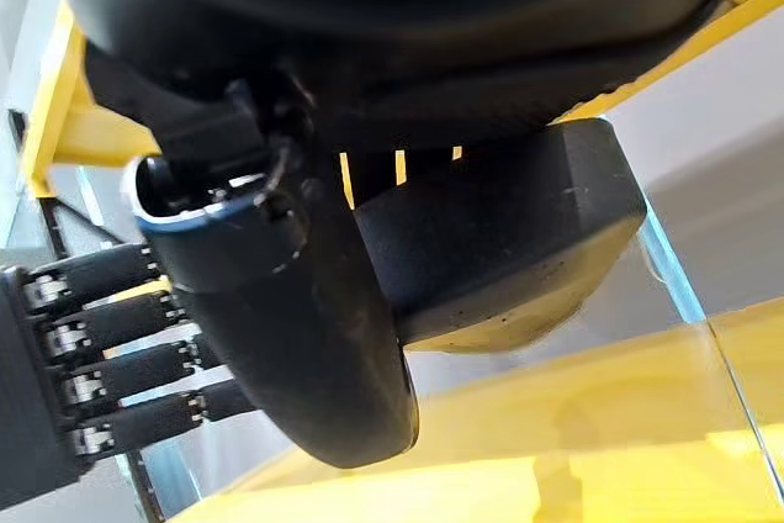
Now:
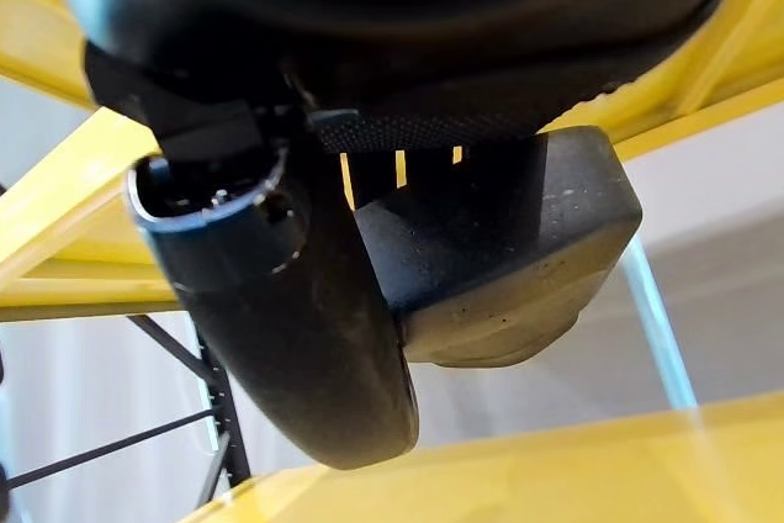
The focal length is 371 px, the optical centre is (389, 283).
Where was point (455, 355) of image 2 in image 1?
on the gripper
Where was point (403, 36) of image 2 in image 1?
on the gripper
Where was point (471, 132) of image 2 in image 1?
on the gripper
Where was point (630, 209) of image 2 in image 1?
on the gripper
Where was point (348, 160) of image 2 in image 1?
on the gripper
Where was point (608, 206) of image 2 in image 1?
on the gripper
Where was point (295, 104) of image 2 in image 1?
on the gripper
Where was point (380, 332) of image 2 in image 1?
on the gripper
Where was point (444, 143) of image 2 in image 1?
on the gripper
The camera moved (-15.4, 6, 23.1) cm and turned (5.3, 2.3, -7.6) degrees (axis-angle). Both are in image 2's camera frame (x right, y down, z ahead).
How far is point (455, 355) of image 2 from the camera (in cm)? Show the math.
Match in image 1: it moves with the camera, so can't triangulate
Estimated depth ≈ 11.5 cm
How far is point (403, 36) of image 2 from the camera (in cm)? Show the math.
Match in image 1: it moves with the camera, so can't triangulate
Estimated depth ≈ 4.4 cm
